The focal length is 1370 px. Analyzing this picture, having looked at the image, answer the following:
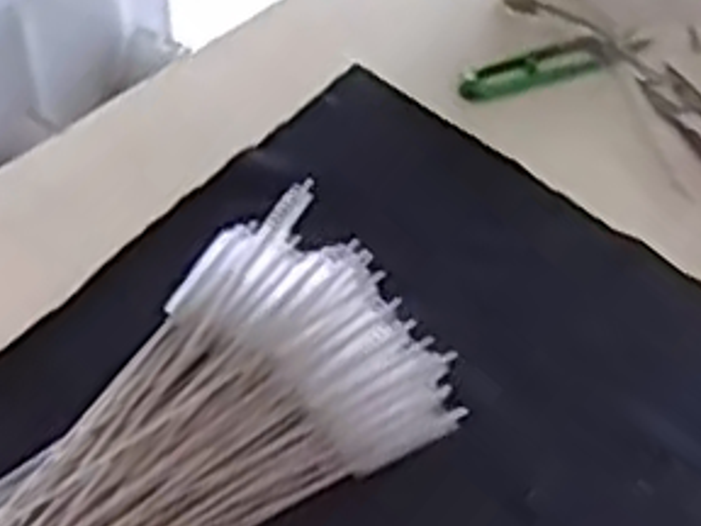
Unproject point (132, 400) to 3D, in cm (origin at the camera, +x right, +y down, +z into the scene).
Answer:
(-8.8, 5.6, 55.4)

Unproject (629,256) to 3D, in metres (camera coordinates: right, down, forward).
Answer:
(0.132, -0.003, 0.654)

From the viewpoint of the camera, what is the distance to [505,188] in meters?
0.675

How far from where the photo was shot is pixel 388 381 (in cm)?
55.3

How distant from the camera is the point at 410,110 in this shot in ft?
2.357

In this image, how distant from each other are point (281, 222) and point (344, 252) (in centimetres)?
3.0

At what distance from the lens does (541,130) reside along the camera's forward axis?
0.712 meters

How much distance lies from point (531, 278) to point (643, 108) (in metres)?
0.143

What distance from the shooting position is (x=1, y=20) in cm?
116.8

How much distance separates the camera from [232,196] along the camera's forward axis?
0.679 metres

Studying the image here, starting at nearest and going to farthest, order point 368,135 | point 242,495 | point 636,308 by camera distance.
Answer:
point 242,495, point 636,308, point 368,135

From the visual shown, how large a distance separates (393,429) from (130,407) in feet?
0.350

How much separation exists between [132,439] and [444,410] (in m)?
0.131

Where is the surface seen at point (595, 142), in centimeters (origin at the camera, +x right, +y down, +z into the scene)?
(12.5, -6.2, 70.5)

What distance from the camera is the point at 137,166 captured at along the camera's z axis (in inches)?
26.98

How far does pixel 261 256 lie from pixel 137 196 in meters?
0.116

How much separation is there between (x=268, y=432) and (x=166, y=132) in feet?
0.710

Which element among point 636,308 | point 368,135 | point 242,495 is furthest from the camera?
point 368,135

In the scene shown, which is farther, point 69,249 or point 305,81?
point 305,81

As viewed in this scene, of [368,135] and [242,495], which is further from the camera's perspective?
[368,135]

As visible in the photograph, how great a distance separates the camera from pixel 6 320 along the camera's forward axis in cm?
62.1

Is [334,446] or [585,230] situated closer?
[334,446]

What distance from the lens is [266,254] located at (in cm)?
58.6
